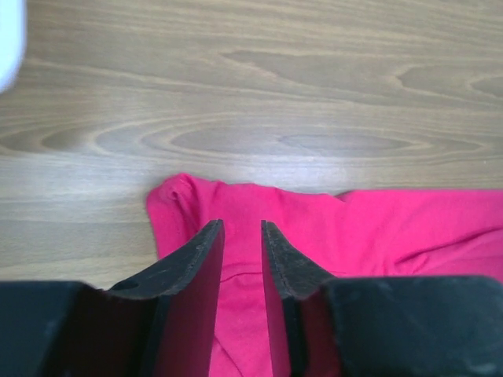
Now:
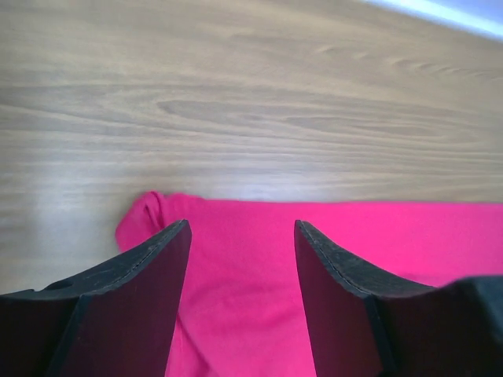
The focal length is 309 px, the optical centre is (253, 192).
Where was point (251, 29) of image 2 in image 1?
out of view
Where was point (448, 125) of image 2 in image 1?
out of view
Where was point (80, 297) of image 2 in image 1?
on the gripper
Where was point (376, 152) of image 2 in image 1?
[411, 15]
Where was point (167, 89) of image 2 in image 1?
out of view
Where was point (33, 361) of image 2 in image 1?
on the gripper
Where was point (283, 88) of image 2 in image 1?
out of view
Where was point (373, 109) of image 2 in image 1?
out of view
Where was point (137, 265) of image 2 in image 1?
on the gripper
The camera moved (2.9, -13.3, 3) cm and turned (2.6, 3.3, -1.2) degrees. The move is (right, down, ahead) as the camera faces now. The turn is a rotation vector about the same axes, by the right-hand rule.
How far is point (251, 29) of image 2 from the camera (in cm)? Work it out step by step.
Match in image 1: out of view, so can't triangulate
Depth ≈ 27.2 cm
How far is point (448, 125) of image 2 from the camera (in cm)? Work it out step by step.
Match in image 1: out of view, so can't triangulate
Depth ≈ 36.1 cm
